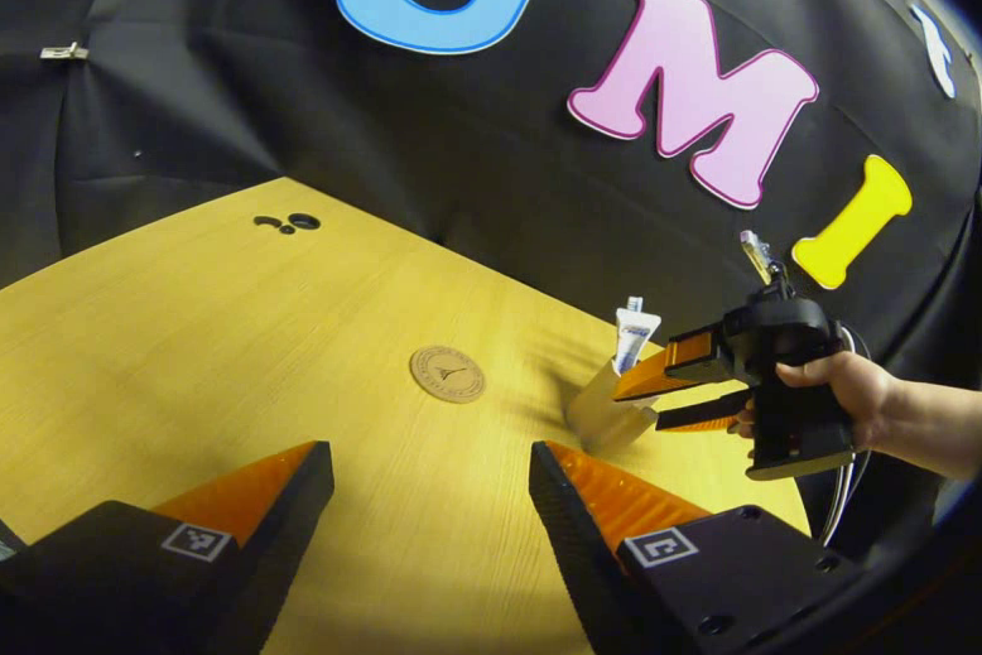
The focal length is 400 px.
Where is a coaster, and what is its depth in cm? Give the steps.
Location: (447, 372)
Endpoints: (410, 356), (483, 392)
Apparent size = √((483 - 410)² + (392 - 356)²) = 81 px
Real size ≈ 9.3 cm
Distance from the camera = focal length × real size / apparent size = 400 × 9.3 / 81 = 45.9 cm
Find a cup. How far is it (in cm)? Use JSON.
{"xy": [603, 420], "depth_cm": 39.4}
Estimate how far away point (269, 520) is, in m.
0.086
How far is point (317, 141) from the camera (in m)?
0.666
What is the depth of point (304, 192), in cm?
71.4
